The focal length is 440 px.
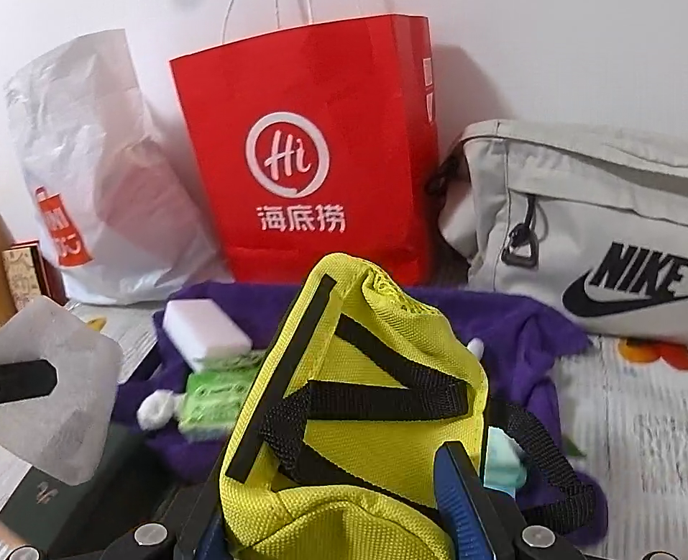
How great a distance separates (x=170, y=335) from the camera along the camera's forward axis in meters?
0.384

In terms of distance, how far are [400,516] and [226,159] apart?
406 millimetres

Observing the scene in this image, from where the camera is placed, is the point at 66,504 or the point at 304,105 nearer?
the point at 66,504

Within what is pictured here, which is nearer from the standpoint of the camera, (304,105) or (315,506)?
(315,506)

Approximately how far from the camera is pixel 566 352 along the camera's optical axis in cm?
34.4

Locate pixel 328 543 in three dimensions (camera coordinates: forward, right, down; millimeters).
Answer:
(81, -3, 55)

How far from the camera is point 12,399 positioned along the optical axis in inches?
6.22

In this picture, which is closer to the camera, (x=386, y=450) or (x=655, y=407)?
(x=386, y=450)

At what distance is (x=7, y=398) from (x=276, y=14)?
1.525ft

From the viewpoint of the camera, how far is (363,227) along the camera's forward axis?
41.3 centimetres

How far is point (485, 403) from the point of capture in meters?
0.134

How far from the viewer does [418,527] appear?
0.081 m

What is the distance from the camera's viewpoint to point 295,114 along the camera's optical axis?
37.4 centimetres

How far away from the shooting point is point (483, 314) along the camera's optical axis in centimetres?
37.6

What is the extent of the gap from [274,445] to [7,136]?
914 mm

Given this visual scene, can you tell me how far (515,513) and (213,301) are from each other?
1.338ft

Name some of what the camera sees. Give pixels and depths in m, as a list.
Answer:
- grey fabric belt bag (622, 237): 0.313 m
- green packet (213, 399): 0.315 m

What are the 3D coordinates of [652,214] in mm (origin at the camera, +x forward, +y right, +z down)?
(303, 256, -64)
